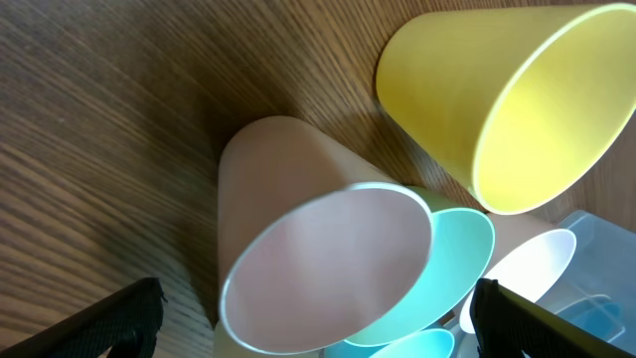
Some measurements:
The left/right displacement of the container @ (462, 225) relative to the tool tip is 9.9 cm to the right.
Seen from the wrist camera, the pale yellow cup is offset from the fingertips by 5.5 cm to the right.
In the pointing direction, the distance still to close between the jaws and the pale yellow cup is 2.4 cm.
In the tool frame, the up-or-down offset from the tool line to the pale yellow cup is 5.7 cm up.
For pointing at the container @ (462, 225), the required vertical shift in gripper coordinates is down.
